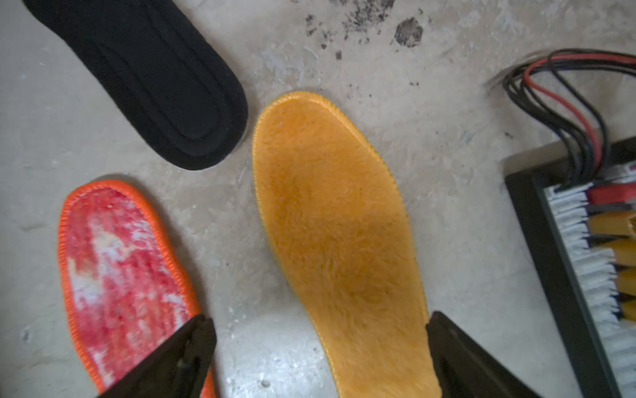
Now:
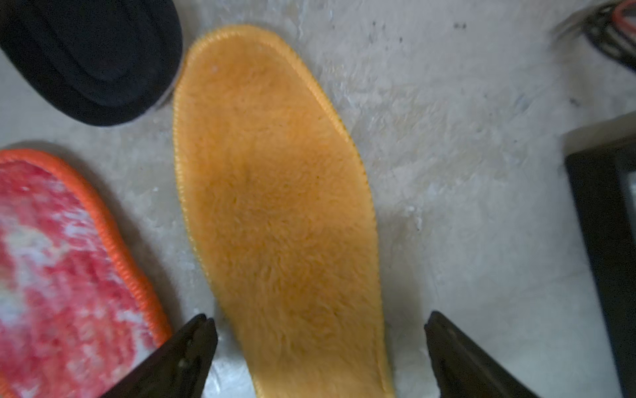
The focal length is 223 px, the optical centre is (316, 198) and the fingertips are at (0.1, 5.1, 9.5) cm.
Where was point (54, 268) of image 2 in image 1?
[123, 262]
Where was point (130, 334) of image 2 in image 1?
[172, 311]
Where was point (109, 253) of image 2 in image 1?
[161, 251]
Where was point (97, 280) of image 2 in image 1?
[152, 271]
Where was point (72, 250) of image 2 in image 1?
[136, 249]
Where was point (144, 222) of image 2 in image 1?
[185, 230]
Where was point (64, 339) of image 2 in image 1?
[126, 315]
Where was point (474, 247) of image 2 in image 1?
[435, 249]
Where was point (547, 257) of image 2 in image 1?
[496, 257]
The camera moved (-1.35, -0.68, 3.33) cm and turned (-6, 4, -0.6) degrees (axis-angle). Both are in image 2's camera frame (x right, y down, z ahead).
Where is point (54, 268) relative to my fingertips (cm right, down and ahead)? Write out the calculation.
Same point in image 1: (123, 262)
Lens distortion: small
Corrected for the turn = (123, 262) rotated by (6, -4, 0.6) degrees = (99, 239)
Disparity in x = 99 - 54 = 45 px
Pixels from centre = 99 - 316 = -217 px
Depth = (focal length * move right - pixels from centre * move ahead) / disparity = (223 * (-1.35) - (-217) * 3.33) / 45 = (-301.05 - (-722.61)) / 45 = 421.56 / 45 = 9.4 cm
Right of the camera ~ -11.1 cm
Down from the camera ~ 2.7 cm
From the fingertips = (right, down, depth) - fingertips = (-11.1, 2.7, 9.4) - (0.1, 5.1, 9.5) = (-11.2, -2.4, -0.1) cm
Between the fingers? no
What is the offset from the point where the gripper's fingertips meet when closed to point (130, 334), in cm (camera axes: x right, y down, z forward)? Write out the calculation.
Same point in image 1: (172, 311)
Lens distortion: small
Corrected for the turn = (172, 311) rotated by (6, -4, 0.6) degrees = (155, 286)
Disparity in y = 286 - 334 = -48 px
Pixels from centre = 286 - 198 = 88 px
Depth = (focal length * move down - pixels from centre * move ahead) / disparity = (223 * (-0.68) - 88 * 3.33) / (-48) = (-151.64 - 293.04) / (-48) = -444.68 / (-48) = 9.3 cm
Right of the camera ~ -7.8 cm
Down from the camera ~ 5.3 cm
From the fingertips = (right, down, depth) - fingertips = (-7.8, 5.3, 9.3) - (0.1, 5.1, 9.5) = (-7.9, 0.2, -0.2) cm
Between the fingers? no
